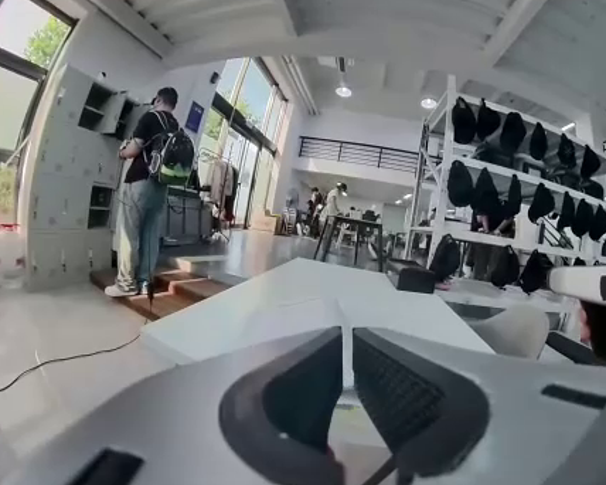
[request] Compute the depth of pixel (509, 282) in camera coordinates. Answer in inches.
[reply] 31.7 in.
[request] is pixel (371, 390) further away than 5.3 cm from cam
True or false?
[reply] True.
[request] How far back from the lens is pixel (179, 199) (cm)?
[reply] 258.2 cm.
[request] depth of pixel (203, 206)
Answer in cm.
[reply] 303.7 cm.
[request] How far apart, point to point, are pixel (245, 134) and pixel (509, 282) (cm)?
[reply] 496.5 cm.
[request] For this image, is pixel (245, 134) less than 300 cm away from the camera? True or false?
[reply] False.
